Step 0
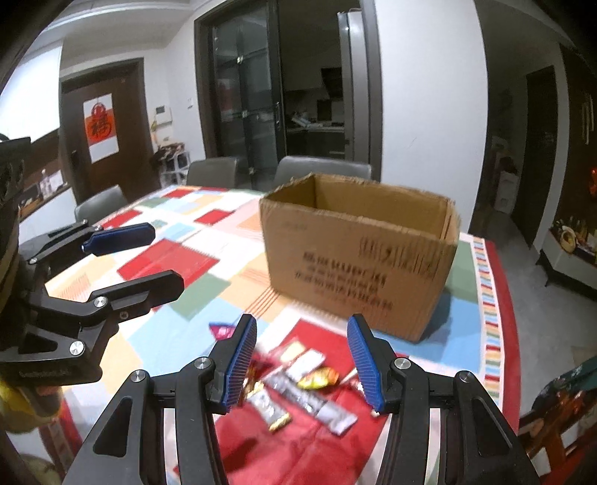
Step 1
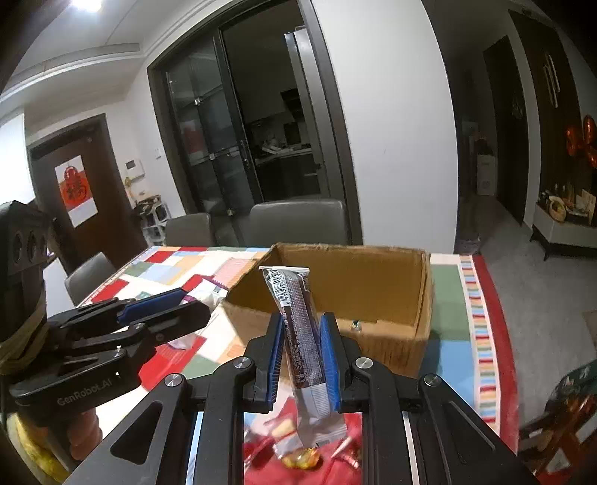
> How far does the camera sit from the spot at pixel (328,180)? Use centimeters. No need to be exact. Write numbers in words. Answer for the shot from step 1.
One hundred fifty-three centimetres.
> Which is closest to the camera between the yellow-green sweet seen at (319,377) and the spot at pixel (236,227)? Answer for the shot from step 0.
The yellow-green sweet seen at (319,377).
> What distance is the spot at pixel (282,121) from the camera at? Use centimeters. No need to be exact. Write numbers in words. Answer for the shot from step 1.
Three hundred thirty-seven centimetres.
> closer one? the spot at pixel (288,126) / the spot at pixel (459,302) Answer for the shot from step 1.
The spot at pixel (459,302).
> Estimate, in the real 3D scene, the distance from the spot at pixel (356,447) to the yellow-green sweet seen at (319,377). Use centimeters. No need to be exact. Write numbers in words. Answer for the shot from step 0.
Nine centimetres.
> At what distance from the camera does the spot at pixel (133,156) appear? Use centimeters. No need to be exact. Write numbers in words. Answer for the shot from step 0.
One hundred seventy-two centimetres.
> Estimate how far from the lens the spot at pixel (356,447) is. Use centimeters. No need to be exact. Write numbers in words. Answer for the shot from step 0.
Sixteen centimetres.
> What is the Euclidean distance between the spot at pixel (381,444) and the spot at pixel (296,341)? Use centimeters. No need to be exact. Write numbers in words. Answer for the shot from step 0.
Sixteen centimetres.
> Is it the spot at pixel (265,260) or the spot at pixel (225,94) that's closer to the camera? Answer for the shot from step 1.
The spot at pixel (265,260).
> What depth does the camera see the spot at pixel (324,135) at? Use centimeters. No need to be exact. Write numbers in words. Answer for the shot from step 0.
Three hundred twelve centimetres.
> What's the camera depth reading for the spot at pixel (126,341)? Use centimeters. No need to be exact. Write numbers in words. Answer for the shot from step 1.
Eight centimetres.
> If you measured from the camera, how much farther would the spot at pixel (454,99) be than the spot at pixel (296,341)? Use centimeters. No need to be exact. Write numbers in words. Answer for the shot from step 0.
Forty-nine centimetres.
